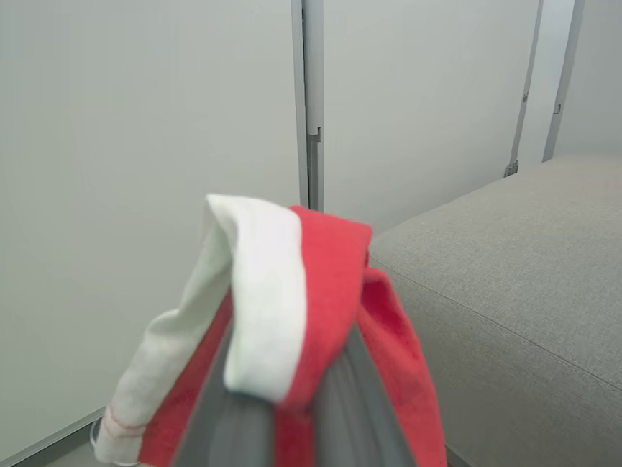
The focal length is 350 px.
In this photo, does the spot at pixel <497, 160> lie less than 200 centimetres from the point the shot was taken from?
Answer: yes
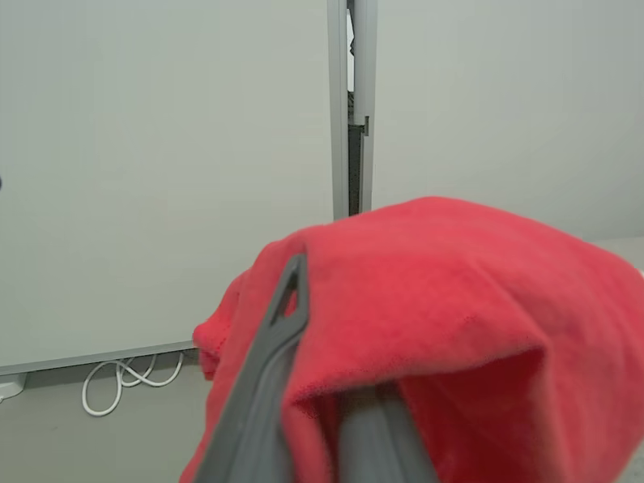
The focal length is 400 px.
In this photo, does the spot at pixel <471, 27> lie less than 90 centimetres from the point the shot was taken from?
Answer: yes
